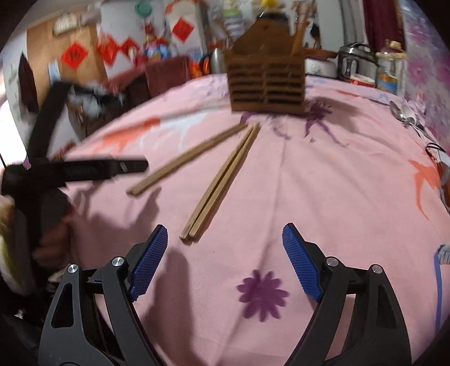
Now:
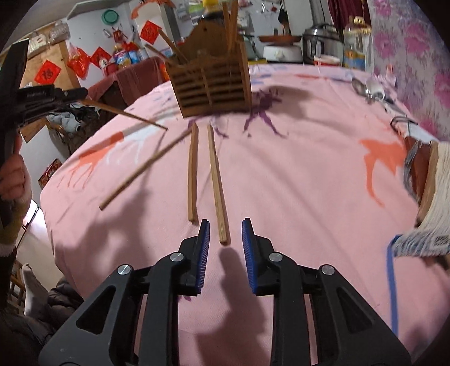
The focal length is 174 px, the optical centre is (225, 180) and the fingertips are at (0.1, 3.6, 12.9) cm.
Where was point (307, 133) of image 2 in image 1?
[365, 146]
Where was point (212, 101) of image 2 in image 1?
[268, 100]
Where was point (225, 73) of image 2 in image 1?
[284, 74]
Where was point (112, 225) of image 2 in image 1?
[149, 212]
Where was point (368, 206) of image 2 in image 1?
[416, 218]
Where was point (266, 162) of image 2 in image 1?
[335, 168]
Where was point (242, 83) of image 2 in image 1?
[301, 87]
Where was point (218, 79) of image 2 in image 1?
[276, 79]
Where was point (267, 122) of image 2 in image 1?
[325, 130]
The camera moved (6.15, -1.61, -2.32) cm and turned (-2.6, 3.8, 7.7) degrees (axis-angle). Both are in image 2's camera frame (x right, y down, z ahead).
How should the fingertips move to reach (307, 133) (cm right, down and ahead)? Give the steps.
Match in image 1: (365, 146)
Lens distortion: too large to triangulate
Estimated depth: about 22.1 cm
Right of the camera: about 11.7 cm
Down from the camera: about -6.7 cm
From the fingertips = (right, down, depth) - fingertips = (11.7, -6.7, 22.1) - (0.1, 3.6, 12.9) = (11.6, -10.3, 9.2) cm
Between the fingers? no
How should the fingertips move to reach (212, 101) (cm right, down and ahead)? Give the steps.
Match in image 1: (268, 100)
Lens distortion: too large to triangulate
Estimated depth: about 30.8 cm
Right of the camera: about -2.4 cm
Down from the camera: about -15.0 cm
From the fingertips = (right, down, depth) - fingertips = (-2.4, -15.0, 30.8) - (0.1, 3.6, 12.9) = (-2.5, -18.6, 17.9) cm
Between the fingers? no
